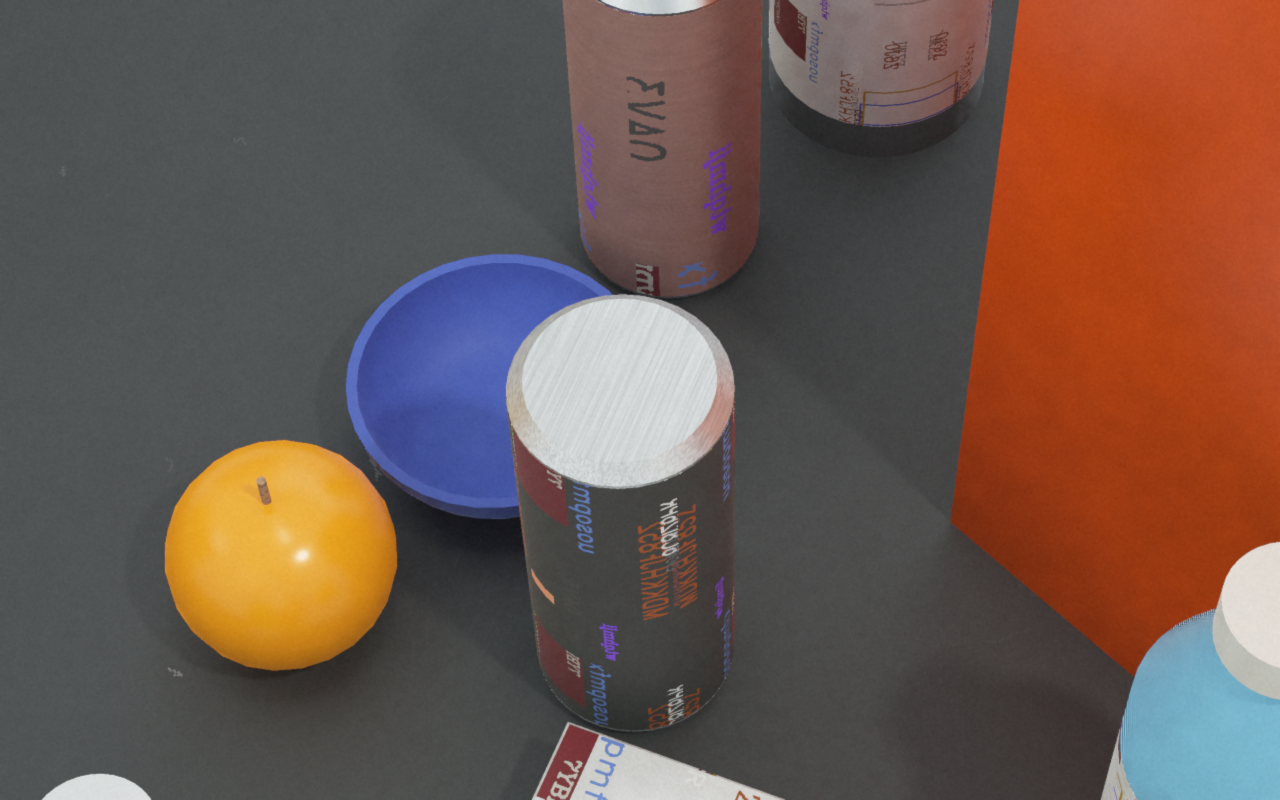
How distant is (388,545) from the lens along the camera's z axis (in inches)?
28.70

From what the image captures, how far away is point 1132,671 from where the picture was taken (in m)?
0.74

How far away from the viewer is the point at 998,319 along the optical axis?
26.69 inches

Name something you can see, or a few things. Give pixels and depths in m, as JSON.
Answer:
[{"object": "can", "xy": [627, 507], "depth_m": 0.635}]

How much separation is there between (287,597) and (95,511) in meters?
0.10

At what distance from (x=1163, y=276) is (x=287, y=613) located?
0.24 m

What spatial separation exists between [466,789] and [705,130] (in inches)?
7.36

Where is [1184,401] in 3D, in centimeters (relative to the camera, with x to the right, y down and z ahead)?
(12.5, 0.0, 63.5)

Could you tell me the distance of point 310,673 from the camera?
2.459 feet

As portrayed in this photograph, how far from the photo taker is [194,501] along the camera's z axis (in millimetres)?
721

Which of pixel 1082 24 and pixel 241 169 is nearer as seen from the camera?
pixel 1082 24

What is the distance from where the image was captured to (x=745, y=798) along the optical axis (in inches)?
27.34

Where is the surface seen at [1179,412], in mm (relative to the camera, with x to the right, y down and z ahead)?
(125, 3, 640)

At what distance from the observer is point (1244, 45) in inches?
21.14

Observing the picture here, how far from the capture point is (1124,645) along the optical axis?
73.5cm

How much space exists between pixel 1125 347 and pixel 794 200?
0.681 feet

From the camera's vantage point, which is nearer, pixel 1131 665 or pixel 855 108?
pixel 1131 665

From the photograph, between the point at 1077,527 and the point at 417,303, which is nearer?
the point at 1077,527
